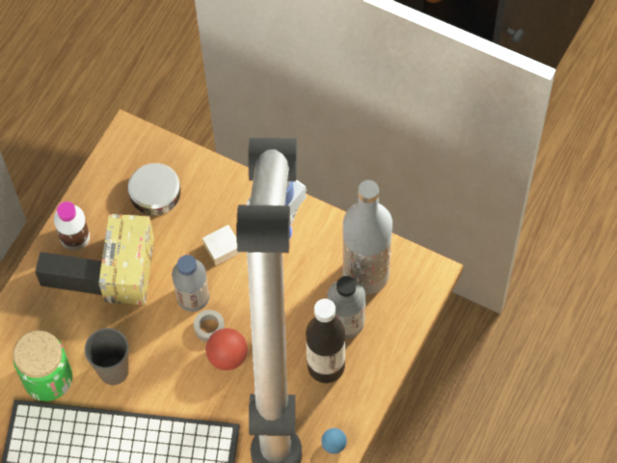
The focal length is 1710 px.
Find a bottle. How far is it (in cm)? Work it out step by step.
Pixel: (367, 240)
Edges: (343, 237), (390, 237)
Size in the image = 390 - 343 = 47 px
Physical size ≈ 7.2 cm
Distance = focal length · physical size / size in the image = 1710 · 7.2 / 47 = 262.0 cm
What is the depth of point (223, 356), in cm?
266.9
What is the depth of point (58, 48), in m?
3.898
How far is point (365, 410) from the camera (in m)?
2.688
